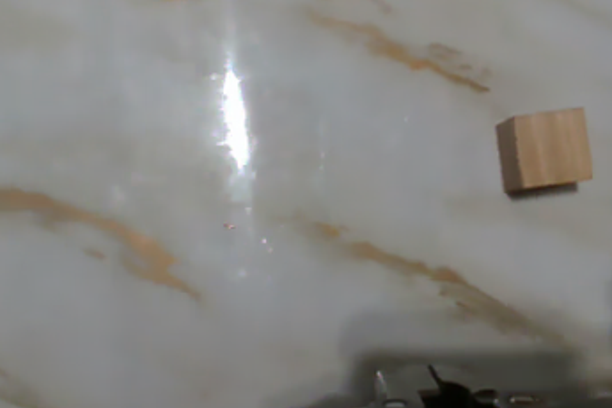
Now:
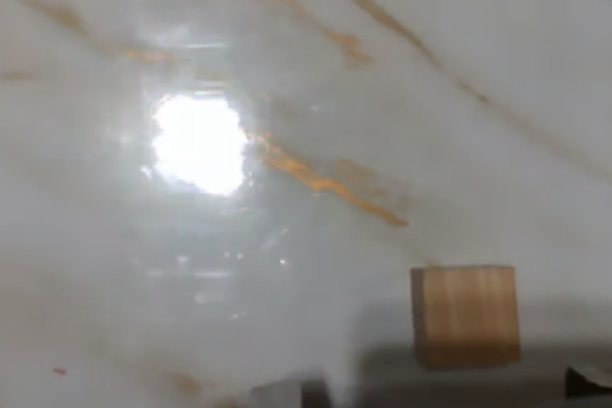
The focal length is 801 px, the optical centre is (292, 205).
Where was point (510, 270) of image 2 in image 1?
[580, 111]
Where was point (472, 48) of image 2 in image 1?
out of view
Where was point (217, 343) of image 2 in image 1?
[349, 195]
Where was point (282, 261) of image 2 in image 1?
[394, 127]
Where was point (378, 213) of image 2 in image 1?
[467, 84]
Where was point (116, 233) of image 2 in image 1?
[261, 115]
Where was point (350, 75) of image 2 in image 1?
out of view
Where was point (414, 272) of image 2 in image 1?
[501, 124]
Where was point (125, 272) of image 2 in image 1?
[271, 145]
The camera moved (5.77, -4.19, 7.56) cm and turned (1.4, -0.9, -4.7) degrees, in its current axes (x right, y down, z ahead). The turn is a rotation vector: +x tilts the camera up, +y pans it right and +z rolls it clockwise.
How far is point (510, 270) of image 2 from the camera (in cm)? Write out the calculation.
Match in image 1: (580, 111)
Lens distortion: small
Without the rotation = (580, 111) rotated by (-1.4, 0.9, 4.7) degrees = (600, 155)
Parallax in y = 155 - 270 = -115 px
Pixels from centre = 155 - 205 = -50 px
Depth = (focal length * move down - pixels from centre * move ahead) / parallax = (801 * (-4.19) - (-50) * 7.56) / (-115) = (-3356.19 - (-378)) / (-115) = -2978.19 / (-115) = 25.9 cm
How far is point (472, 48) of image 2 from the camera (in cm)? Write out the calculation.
Match in image 1: out of view, so can't triangulate
Estimated depth ~ 29.1 cm
